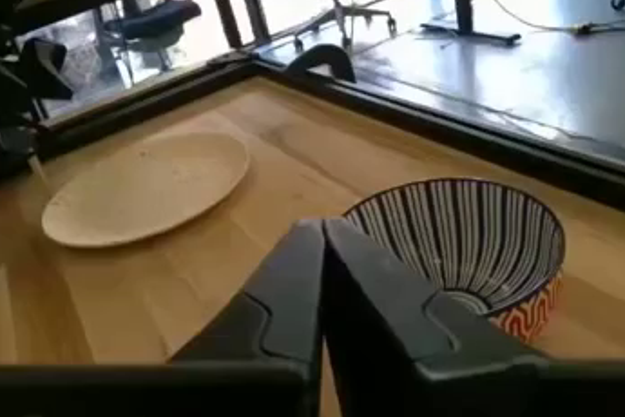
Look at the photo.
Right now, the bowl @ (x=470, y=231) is 267 mm from the gripper tips.
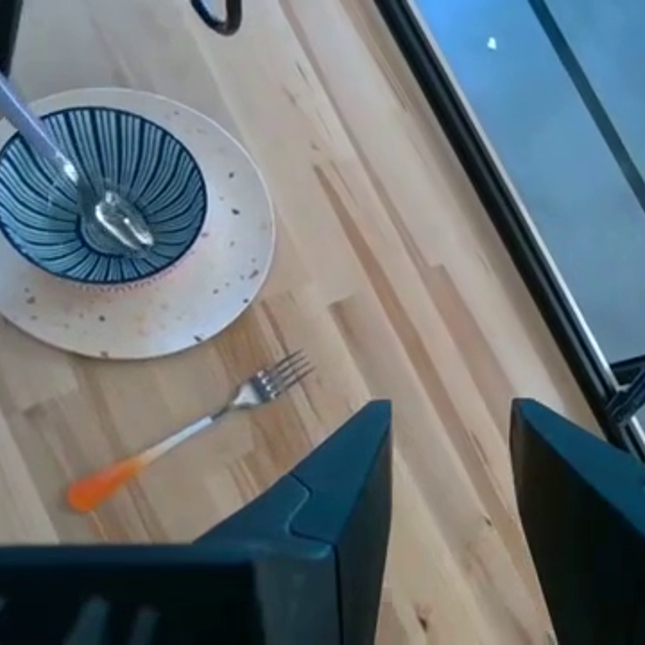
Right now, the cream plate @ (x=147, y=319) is 349 mm from the gripper tips.
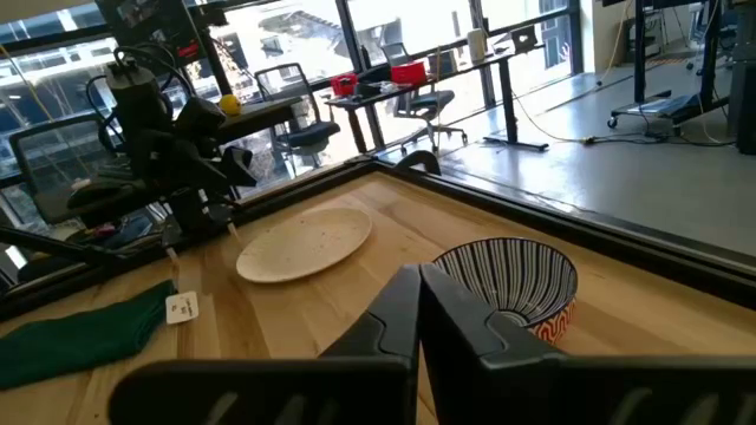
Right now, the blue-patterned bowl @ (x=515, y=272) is 267 mm from the gripper tips.
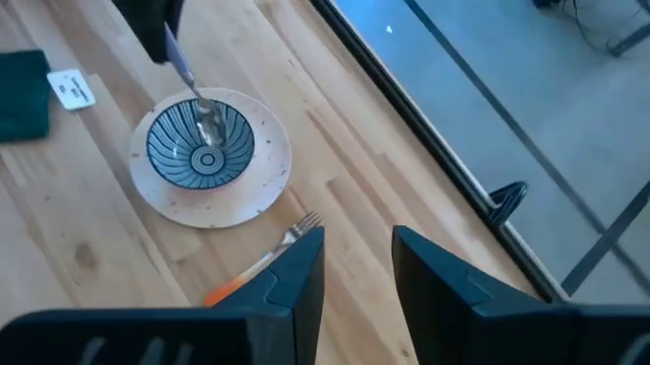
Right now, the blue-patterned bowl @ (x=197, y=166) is 368 mm from the gripper tips.
